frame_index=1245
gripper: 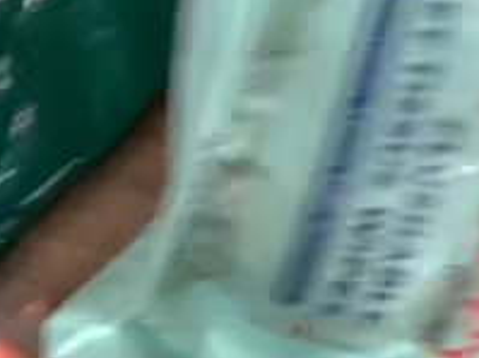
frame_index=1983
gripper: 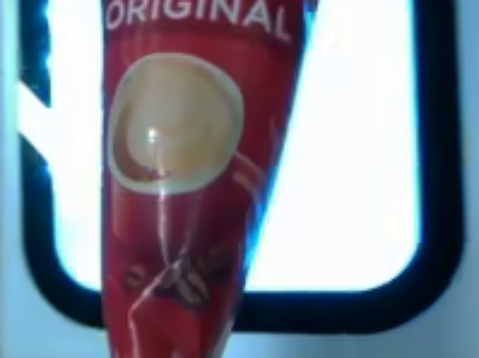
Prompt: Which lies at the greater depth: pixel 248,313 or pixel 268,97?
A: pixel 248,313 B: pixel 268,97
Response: A

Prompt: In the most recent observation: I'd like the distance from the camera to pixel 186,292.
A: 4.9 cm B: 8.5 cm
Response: B

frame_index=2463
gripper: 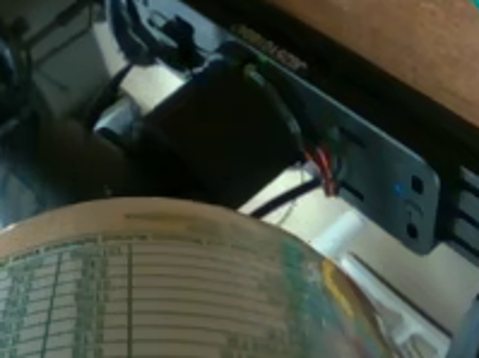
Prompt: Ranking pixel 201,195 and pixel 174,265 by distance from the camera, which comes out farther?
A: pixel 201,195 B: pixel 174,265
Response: A

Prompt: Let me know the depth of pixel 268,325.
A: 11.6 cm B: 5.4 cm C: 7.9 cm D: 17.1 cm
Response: C

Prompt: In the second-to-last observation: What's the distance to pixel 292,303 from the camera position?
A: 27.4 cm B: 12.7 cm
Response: B

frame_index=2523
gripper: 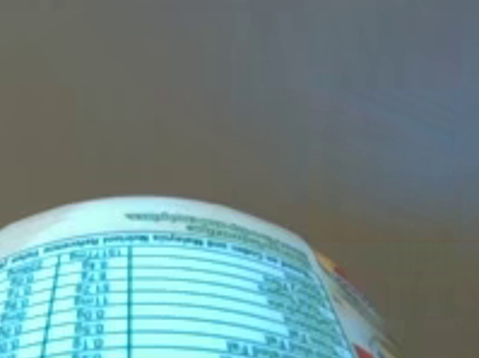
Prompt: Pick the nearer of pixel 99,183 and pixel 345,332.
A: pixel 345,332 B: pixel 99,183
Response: A

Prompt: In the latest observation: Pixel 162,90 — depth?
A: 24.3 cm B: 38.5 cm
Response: A

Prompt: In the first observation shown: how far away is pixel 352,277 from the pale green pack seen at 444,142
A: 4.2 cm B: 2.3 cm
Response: B

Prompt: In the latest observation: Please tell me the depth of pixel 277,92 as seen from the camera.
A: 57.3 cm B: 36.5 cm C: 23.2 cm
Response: C

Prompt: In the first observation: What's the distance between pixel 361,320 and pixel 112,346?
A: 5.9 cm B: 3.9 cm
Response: B

